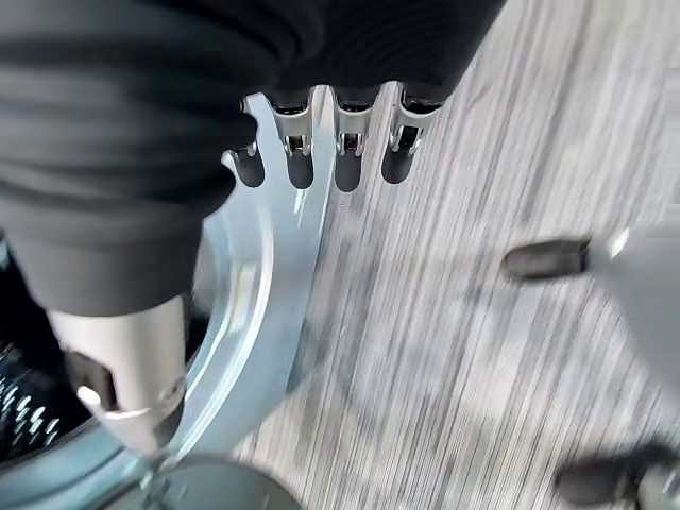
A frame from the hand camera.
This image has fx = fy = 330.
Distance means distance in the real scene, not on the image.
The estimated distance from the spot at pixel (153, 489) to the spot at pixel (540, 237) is 0.611 m.
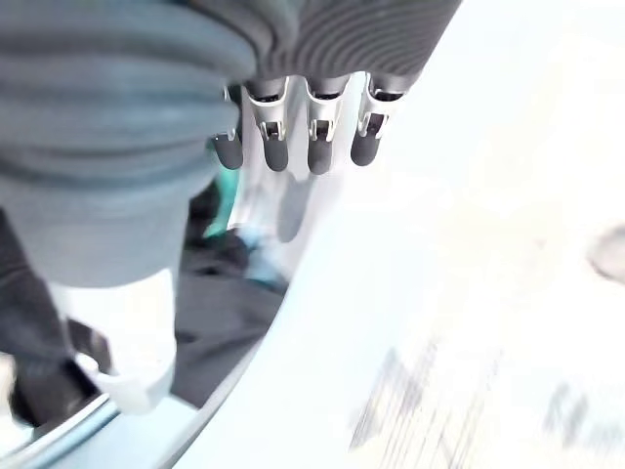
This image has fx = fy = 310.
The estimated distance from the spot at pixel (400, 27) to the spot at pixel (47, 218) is 0.078 m.
